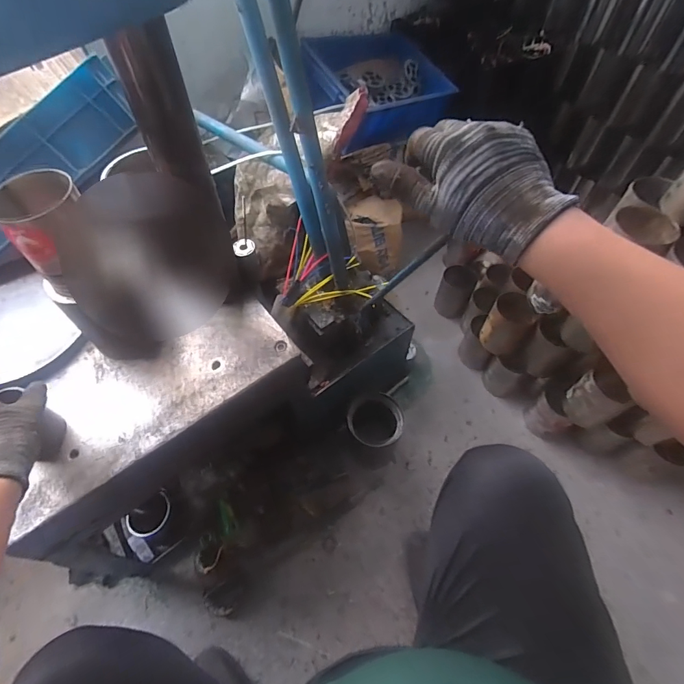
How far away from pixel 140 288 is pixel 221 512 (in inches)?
20.67

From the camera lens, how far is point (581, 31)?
1136 millimetres

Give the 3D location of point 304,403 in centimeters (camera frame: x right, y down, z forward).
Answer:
(-7.5, 11.5, 77.9)

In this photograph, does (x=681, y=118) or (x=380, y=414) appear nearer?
(x=380, y=414)

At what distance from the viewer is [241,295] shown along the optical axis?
2.258 feet

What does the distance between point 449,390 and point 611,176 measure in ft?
2.832

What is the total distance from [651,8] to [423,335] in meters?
0.990

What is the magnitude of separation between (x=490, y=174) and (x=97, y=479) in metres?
0.580

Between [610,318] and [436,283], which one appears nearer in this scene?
[610,318]

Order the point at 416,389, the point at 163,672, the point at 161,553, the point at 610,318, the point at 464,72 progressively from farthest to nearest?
the point at 464,72, the point at 416,389, the point at 161,553, the point at 163,672, the point at 610,318

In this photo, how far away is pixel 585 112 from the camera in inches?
49.73

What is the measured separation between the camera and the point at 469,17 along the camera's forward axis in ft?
3.808

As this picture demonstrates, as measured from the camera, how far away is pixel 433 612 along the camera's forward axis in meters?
0.518

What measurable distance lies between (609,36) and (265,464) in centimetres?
142.9

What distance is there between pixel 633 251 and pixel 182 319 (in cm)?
58.4

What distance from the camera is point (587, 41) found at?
114.6 centimetres

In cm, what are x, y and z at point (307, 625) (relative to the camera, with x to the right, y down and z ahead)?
(-7.2, 54.5, 82.5)

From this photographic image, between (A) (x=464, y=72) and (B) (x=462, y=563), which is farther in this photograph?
(A) (x=464, y=72)

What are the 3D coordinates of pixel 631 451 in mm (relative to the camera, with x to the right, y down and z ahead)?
(594, 223, 915)

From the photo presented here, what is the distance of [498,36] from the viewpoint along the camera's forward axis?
1.142 meters

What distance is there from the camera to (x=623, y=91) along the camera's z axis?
45.94 inches

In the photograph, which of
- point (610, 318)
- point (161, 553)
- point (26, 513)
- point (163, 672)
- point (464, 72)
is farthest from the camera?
point (464, 72)

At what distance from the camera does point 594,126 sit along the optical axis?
127.3cm
